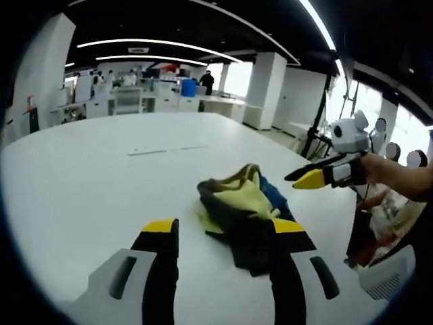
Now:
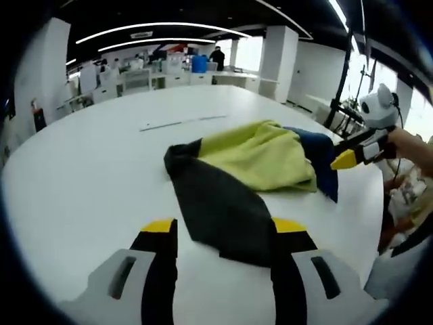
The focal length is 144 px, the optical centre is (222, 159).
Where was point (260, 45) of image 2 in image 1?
[249, 71]
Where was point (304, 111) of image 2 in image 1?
[287, 137]
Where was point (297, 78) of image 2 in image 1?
[282, 104]
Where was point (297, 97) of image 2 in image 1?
[281, 123]
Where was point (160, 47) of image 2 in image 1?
[154, 64]
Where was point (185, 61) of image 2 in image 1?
[176, 82]
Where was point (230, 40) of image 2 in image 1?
[221, 65]
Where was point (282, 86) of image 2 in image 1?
[267, 112]
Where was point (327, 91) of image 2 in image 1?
[310, 116]
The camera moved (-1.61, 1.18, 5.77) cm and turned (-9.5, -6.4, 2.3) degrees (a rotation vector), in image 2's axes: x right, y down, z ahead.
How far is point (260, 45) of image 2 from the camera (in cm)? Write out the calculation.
In image 1: (249, 71)
Lens distortion: too large to triangulate
Depth ≈ 398.8 cm
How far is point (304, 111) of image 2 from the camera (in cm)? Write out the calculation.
In image 1: (287, 137)
Lens distortion: too large to triangulate
Depth ≈ 389.7 cm
